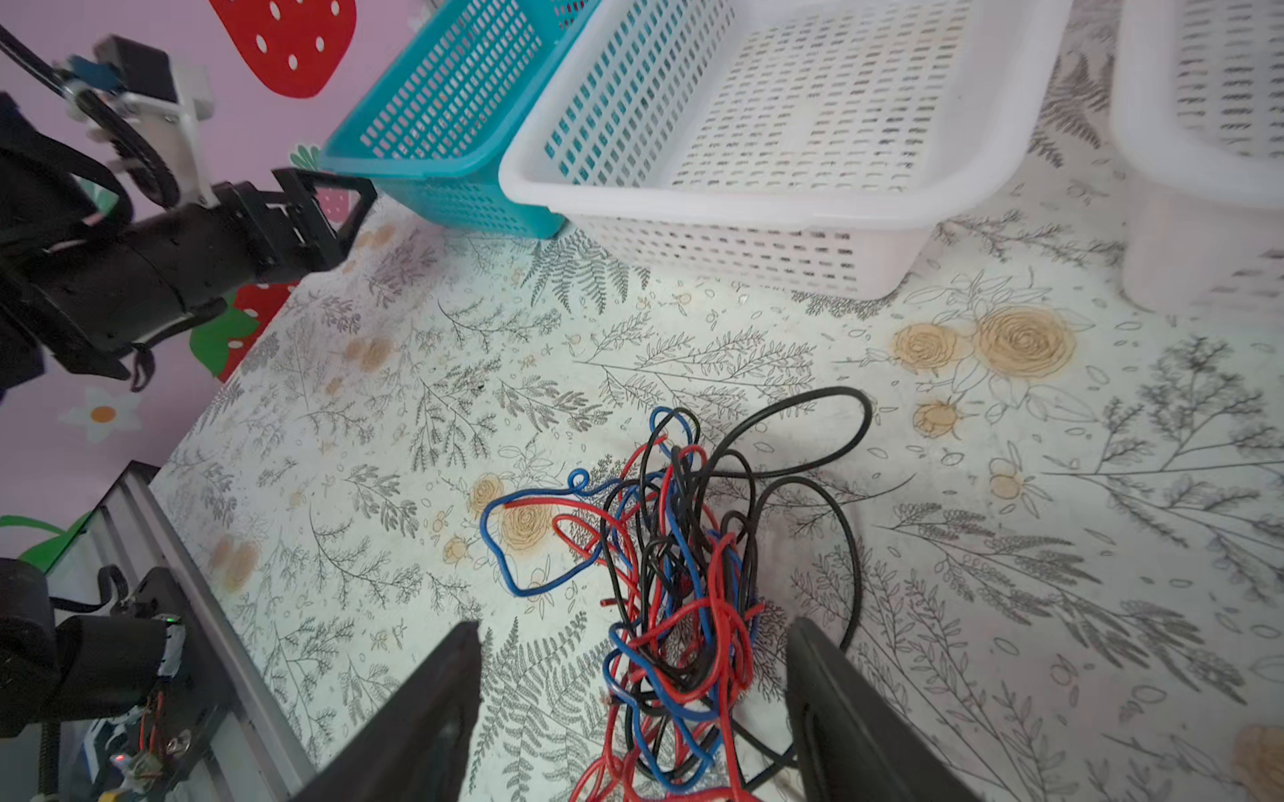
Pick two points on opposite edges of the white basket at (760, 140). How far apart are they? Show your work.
Real size ≈ 25.9 cm
Edge pixels: (509, 149), (1025, 149)
Size in pixels = 1025 − 509 = 516 px
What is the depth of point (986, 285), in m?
0.239
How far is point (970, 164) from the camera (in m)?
0.155
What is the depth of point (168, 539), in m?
0.444
